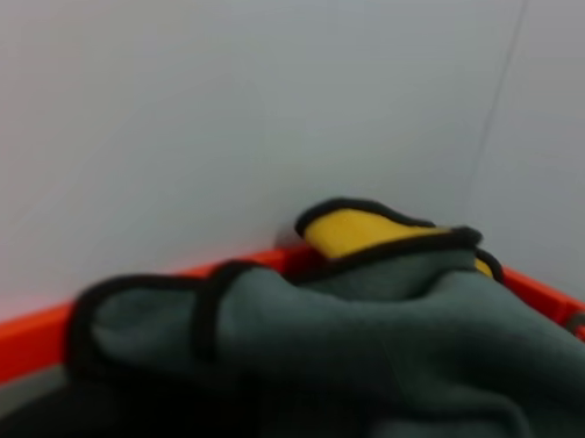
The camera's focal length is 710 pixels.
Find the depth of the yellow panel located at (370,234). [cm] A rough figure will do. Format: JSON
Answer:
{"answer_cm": 35}
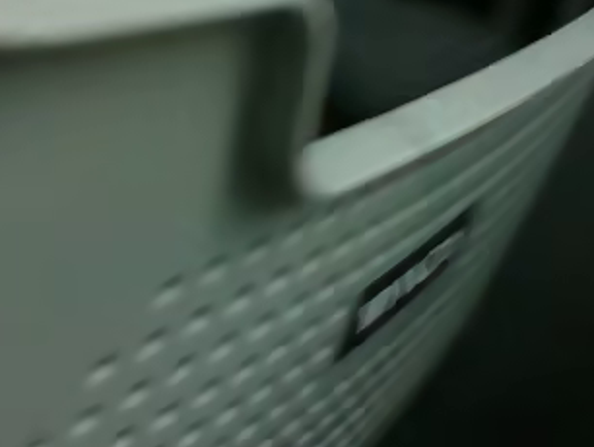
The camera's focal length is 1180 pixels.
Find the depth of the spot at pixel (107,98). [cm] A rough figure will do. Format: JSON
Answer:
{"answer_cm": 14}
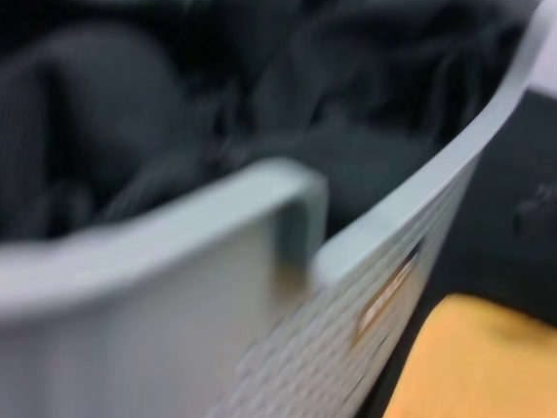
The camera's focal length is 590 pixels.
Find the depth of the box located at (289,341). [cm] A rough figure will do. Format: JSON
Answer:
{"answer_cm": 18}
